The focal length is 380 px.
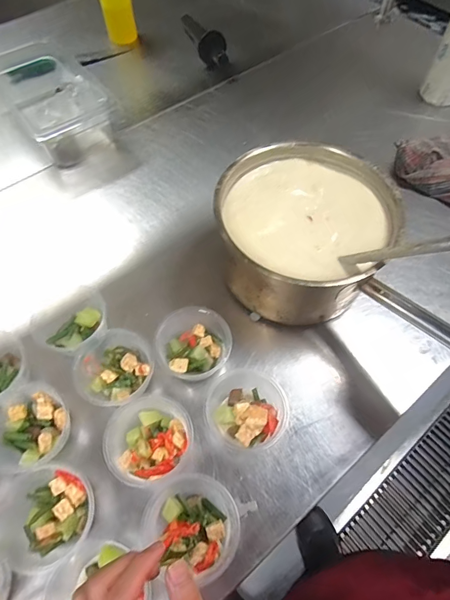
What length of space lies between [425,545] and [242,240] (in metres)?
1.255

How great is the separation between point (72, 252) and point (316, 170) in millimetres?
436

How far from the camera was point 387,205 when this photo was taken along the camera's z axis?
54.5cm

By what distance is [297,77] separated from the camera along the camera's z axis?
34.13 inches

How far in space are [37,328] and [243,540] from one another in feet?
1.226

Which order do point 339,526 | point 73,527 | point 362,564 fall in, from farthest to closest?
1. point 339,526
2. point 362,564
3. point 73,527

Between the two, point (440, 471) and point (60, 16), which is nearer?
point (60, 16)

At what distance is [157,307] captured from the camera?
23.71 inches

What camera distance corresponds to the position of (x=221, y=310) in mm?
615

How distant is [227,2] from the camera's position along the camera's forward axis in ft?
3.770

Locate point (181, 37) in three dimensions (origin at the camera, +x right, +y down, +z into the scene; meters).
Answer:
(-0.120, -0.726, 1.058)

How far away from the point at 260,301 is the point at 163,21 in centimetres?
101.3

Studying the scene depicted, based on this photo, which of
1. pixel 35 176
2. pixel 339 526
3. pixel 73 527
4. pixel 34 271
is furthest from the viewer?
pixel 339 526

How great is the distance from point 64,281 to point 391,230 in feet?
1.695

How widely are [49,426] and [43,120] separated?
584mm

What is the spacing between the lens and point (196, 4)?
1.153 meters

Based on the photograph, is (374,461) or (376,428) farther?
(374,461)

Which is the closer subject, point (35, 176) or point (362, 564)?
point (362, 564)

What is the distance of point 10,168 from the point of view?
30.60 inches

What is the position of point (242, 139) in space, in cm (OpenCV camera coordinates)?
(3.6, -33.6, 80.0)

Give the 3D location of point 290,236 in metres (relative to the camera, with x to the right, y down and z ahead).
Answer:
(0.092, -0.089, 0.533)

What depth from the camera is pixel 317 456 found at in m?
0.495

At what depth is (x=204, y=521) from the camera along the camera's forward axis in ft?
1.419
